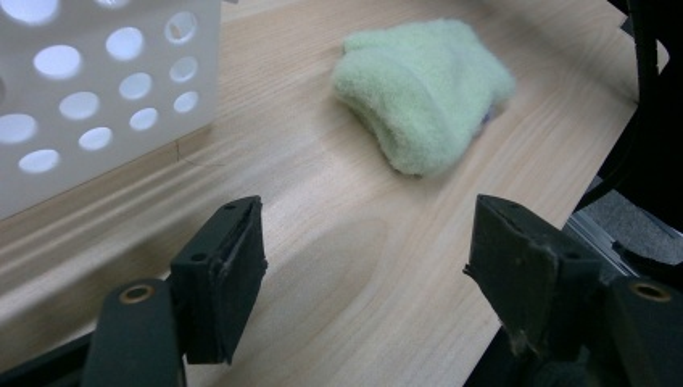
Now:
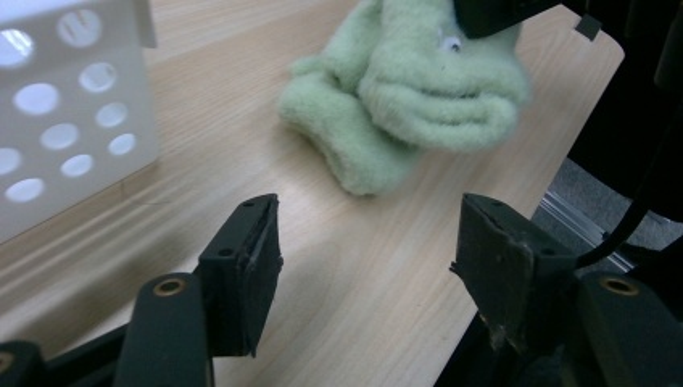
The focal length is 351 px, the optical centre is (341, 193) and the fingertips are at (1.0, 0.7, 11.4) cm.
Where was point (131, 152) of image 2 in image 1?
[192, 111]
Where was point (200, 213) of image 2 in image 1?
[251, 179]
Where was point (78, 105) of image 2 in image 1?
[157, 55]
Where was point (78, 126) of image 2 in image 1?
[153, 77]
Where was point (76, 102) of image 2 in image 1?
[157, 51]
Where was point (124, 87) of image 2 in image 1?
[200, 41]
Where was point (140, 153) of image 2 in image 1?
[199, 114]
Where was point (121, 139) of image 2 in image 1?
[186, 96]
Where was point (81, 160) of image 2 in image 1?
[149, 113]
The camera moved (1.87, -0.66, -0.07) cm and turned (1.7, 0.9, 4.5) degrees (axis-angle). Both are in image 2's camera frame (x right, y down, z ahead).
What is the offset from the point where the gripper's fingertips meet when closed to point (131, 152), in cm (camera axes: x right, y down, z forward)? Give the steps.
In image 1: (192, 111)
Lens distortion: small
Without the rotation = (192, 111) rotated by (-1.7, -0.9, -4.5) degrees = (181, 134)
Parallax in x = 181 − 131 = 50 px
Pixels from centre = 181 − 341 = -160 px
Depth = (focal length × move right − pixels from centre × move ahead) / parallax = (351 × 1.87 − (-160) × (-0.07)) / 50 = (656.37 − 11.2) / 50 = 645.17 / 50 = 12.9 cm
Right of the camera = (x − centre x) × depth / focal length = (131 − 341) × 12.9 / 351 = -7.7 cm
Down from the camera = (y − centre y) × depth / focal length = (152 − 193) × 12.9 / 351 = -1.5 cm
From the fingertips = (right, down, depth) − fingertips = (-7.7, -1.5, 12.9) − (1.0, 0.7, 11.4) = (-8.7, -2.2, 1.5) cm
Between the fingers? no
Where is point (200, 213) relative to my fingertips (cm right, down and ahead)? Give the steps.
In image 1: (251, 179)
Lens distortion: small
Without the rotation = (251, 179) rotated by (-1.7, -0.9, -4.5) degrees = (245, 197)
Parallax in x = 245 − 200 = 45 px
Pixels from centre = 245 − 341 = -96 px
Depth = (focal length × move right − pixels from centre × move ahead) / parallax = (351 × 1.87 − (-96) × (-0.07)) / 45 = (656.37 − 6.72) / 45 = 649.65 / 45 = 14.4 cm
Right of the camera = (x − centre x) × depth / focal length = (200 − 341) × 14.4 / 351 = -5.8 cm
Down from the camera = (y − centre y) × depth / focal length = (213 − 193) × 14.4 / 351 = 0.8 cm
From the fingertips = (right, down, depth) − fingertips = (-5.8, 0.8, 14.4) − (1.0, 0.7, 11.4) = (-6.8, 0.1, 3.0) cm
Between the fingers? no
